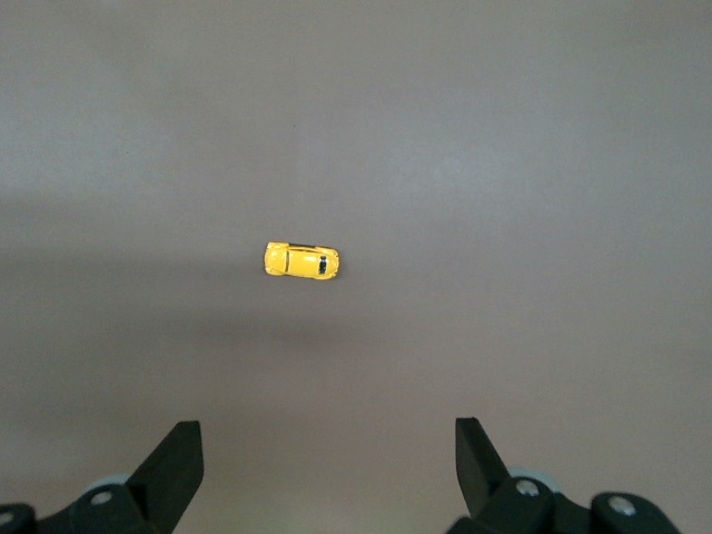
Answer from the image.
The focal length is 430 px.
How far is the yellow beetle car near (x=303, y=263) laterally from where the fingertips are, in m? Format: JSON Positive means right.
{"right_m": -0.058}
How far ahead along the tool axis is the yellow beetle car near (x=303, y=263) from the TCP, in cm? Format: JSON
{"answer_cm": 40.8}
